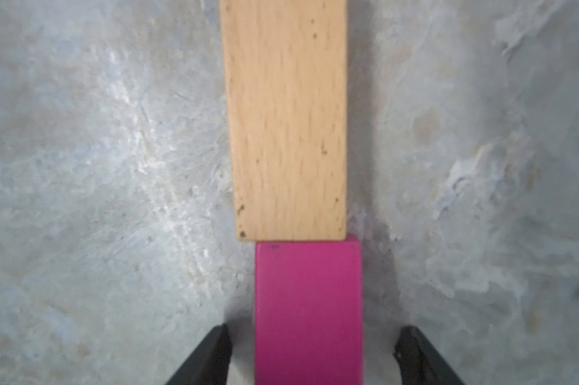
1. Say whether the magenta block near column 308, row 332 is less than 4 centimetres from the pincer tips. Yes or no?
yes
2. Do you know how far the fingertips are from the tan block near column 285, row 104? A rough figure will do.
0.07 metres
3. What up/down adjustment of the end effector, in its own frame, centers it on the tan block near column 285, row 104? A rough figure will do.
0.07 metres up
